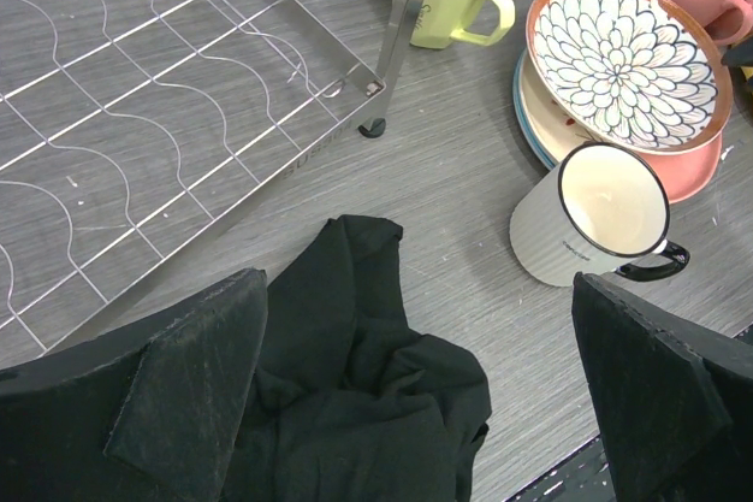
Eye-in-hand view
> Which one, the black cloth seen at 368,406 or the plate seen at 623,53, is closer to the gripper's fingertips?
black cloth
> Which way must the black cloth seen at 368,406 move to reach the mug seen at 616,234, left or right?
right
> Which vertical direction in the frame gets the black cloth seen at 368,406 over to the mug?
up
